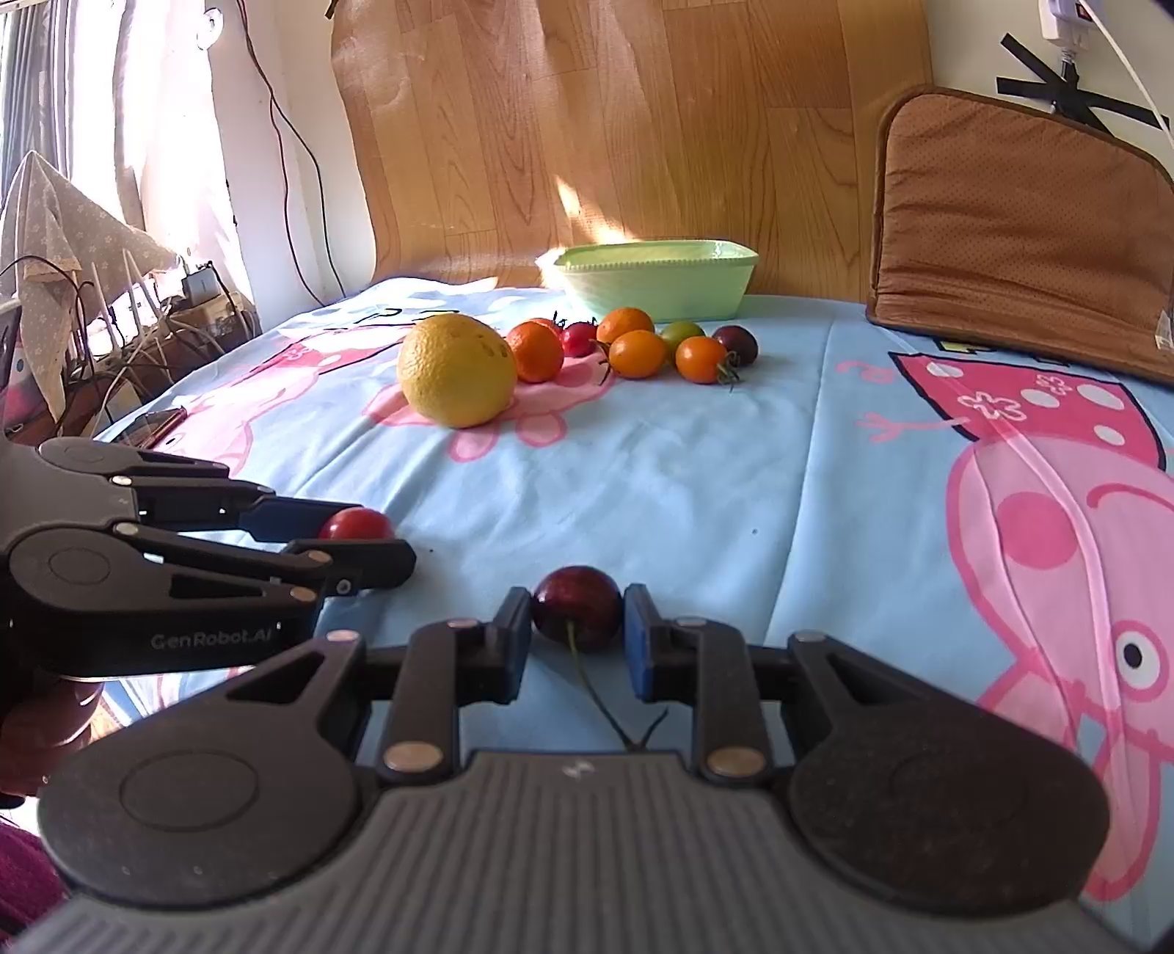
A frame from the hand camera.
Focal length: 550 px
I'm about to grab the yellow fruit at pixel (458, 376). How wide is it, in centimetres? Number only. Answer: 6.6
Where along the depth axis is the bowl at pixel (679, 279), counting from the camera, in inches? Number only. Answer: 15.9
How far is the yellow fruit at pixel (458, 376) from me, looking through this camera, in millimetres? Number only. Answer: 270
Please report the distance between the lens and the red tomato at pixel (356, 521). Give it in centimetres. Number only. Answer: 19.6
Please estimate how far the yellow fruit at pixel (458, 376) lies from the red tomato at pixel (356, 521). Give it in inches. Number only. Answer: 4.0
